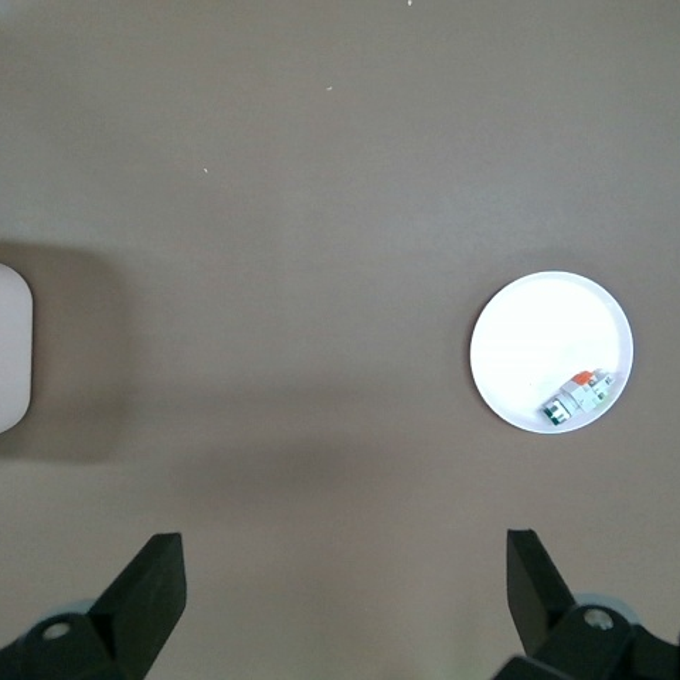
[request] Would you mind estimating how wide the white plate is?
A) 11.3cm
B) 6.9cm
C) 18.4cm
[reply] C
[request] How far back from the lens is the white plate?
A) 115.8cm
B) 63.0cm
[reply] B
